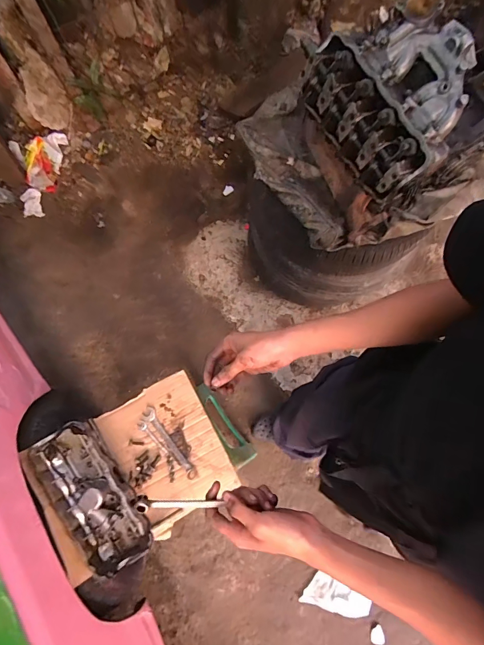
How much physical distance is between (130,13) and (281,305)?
1.15 metres

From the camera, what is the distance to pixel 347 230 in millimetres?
892

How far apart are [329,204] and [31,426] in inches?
35.90

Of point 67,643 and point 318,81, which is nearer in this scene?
point 67,643

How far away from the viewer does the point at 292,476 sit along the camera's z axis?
4.188 ft

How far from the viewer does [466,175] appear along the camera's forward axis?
92.3cm

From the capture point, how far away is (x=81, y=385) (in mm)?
1333

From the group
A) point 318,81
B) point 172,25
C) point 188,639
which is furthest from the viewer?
point 172,25

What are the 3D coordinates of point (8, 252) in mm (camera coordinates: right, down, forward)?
(-953, -284, 1470)

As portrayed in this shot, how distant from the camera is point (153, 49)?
4.572 feet

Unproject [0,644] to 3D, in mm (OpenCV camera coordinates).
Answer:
(-335, 447, 493)

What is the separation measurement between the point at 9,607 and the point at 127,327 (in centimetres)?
95.9

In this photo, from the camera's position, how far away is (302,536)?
40.1 centimetres

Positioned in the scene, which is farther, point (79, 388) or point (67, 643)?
point (79, 388)

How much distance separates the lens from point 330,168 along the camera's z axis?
0.86 m

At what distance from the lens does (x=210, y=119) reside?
5.036ft

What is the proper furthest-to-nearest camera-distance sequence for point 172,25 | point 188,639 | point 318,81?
point 172,25, point 188,639, point 318,81

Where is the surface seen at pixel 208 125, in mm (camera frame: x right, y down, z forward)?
(-145, -832, 1537)

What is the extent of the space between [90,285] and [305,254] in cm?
85.7

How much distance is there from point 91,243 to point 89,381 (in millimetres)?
542

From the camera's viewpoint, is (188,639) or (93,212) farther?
(93,212)

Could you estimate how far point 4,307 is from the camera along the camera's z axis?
52.05 inches

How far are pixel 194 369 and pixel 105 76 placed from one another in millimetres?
1196
